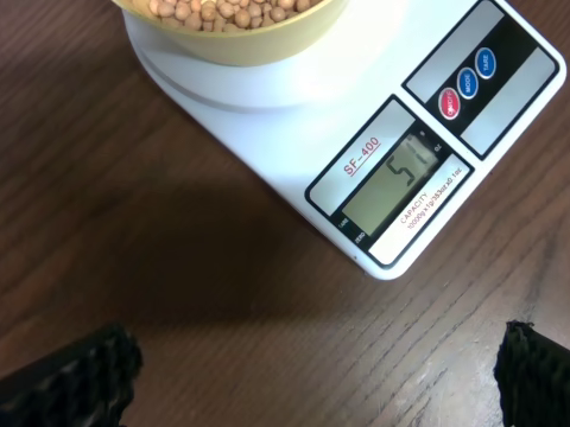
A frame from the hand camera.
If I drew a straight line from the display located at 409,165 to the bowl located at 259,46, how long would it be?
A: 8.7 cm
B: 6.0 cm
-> A
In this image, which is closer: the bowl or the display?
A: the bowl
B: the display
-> A
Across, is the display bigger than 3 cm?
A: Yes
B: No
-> B
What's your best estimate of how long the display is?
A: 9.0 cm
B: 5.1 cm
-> B
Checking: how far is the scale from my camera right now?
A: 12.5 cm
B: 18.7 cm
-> B
